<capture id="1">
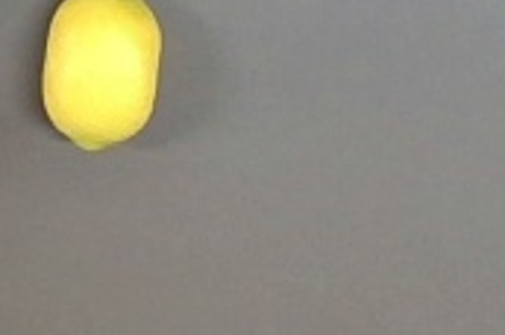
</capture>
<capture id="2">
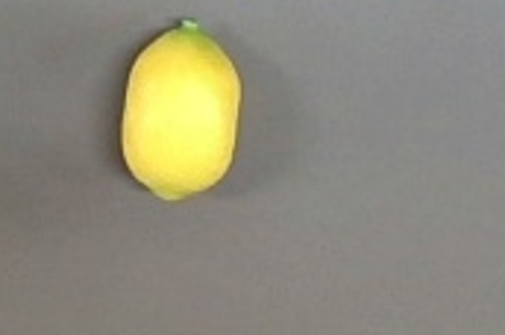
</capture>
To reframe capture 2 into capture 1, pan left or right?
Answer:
right
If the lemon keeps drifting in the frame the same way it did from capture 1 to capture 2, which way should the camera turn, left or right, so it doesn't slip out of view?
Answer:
right
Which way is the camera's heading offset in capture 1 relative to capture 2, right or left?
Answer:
right
